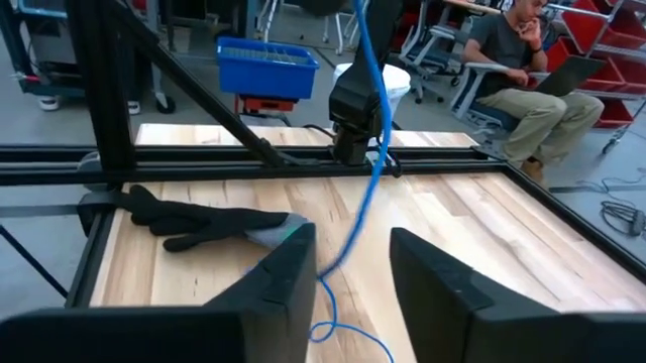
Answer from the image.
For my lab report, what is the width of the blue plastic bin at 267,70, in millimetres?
524 millimetres

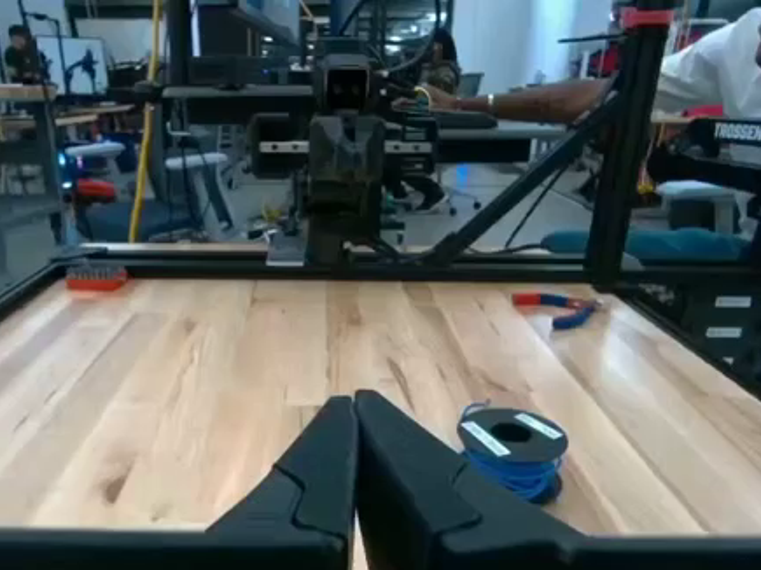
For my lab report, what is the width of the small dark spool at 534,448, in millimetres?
66 millimetres

